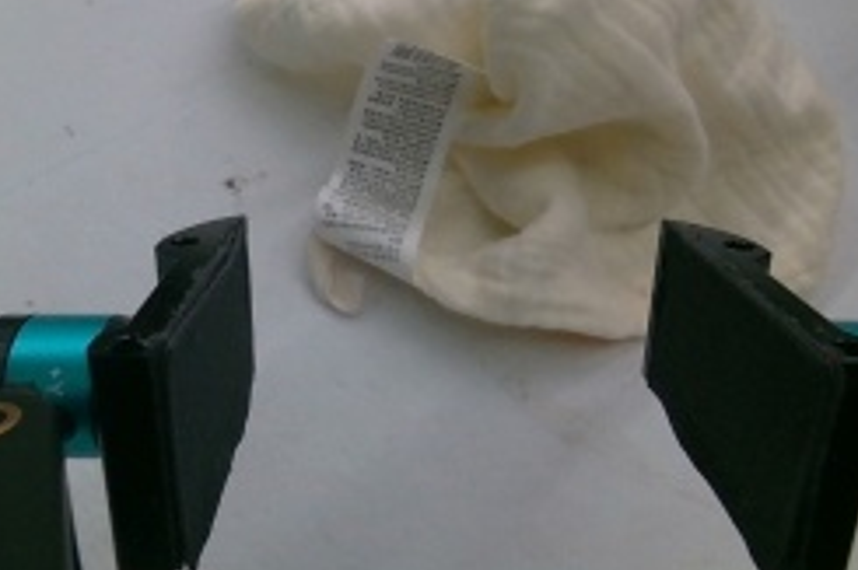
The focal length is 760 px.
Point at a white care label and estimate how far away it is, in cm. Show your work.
Location: (418, 85)
Endpoints: (358, 256), (428, 50)
Apparent size = sqrt((428 - 358)**2 + (256 - 50)**2) = 218 px
Actual size ~ 5.6 cm
Depth = focal length * actual size / apparent size = 760 * 5.6 / 218 = 19.5 cm
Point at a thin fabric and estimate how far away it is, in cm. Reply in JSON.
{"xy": [649, 117], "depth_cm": 19.1}
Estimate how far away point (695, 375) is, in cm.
9.2
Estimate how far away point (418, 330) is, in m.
0.20
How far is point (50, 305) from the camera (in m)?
0.20
